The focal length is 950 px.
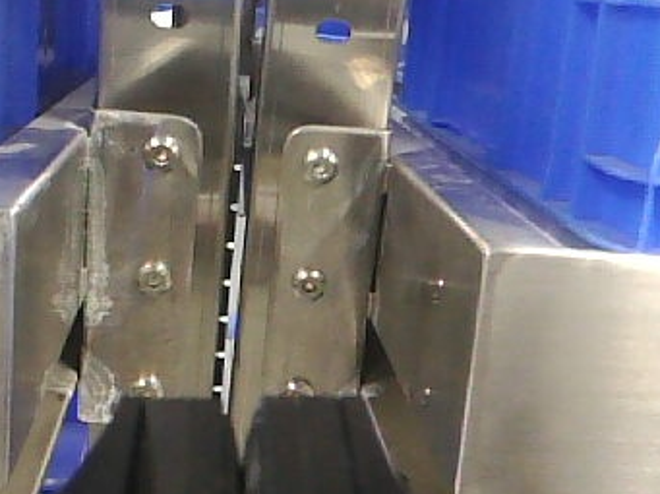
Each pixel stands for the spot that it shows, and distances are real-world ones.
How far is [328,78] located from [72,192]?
101mm

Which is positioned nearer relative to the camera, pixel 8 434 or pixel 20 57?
pixel 8 434

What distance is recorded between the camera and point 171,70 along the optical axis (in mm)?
322

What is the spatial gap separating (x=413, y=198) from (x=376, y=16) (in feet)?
0.221

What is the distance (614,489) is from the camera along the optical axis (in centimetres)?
25.1

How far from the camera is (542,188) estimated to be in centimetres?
37.2

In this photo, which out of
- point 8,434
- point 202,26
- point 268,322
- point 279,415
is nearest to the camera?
point 279,415

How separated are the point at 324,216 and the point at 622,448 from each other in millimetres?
141

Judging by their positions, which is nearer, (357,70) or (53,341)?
(53,341)

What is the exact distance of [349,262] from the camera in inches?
14.36

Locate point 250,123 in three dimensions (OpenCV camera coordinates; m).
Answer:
(-0.028, -0.044, 0.336)

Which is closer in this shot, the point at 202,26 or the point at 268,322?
the point at 202,26

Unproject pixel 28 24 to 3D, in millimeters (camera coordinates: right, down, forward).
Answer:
(-115, -85, 353)

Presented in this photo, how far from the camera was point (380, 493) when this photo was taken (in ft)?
0.307

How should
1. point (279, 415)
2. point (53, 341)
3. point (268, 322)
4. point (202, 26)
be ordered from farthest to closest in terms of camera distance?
point (268, 322) > point (202, 26) > point (53, 341) > point (279, 415)

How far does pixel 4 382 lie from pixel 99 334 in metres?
0.126

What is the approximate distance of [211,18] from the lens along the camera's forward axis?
31.6 centimetres

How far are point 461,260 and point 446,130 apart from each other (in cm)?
29.6

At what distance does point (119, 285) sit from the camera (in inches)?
13.50

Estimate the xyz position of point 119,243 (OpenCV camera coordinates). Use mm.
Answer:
(-75, -1, 337)

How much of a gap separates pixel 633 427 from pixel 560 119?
0.453 feet

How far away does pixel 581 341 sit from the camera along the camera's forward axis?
24.9 centimetres

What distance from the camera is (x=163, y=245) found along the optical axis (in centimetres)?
34.4
